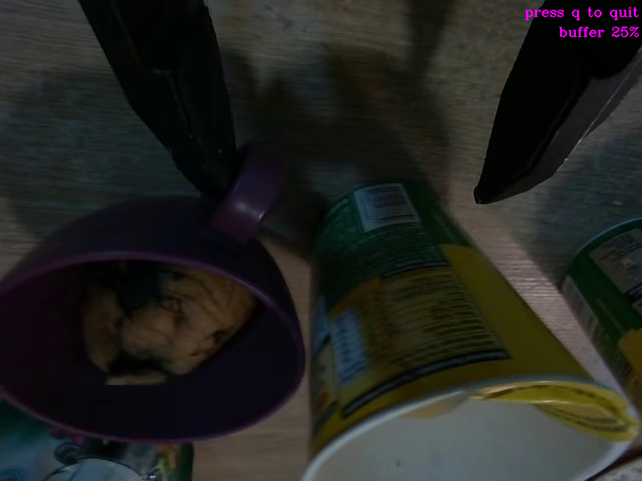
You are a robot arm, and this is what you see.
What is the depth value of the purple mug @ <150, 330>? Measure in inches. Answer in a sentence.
The purple mug @ <150, 330> is at a depth of 5.7 inches.
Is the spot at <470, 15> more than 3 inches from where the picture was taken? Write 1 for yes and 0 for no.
1
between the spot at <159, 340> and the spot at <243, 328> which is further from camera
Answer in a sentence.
Of the spot at <159, 340> and the spot at <243, 328>, the camera is farther from the spot at <243, 328>.
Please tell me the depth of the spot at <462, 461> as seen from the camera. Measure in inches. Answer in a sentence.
The camera is separated from the spot at <462, 461> by 5.2 inches.
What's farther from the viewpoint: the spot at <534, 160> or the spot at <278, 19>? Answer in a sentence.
Out of the spot at <534, 160> and the spot at <278, 19>, the one further from the camera is the spot at <278, 19>.
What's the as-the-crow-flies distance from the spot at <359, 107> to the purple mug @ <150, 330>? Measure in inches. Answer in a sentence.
The distance of the spot at <359, 107> from the purple mug @ <150, 330> is about 4.4 inches.
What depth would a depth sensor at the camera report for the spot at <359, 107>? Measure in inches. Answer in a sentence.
The camera sees the spot at <359, 107> at a depth of 5.8 inches.
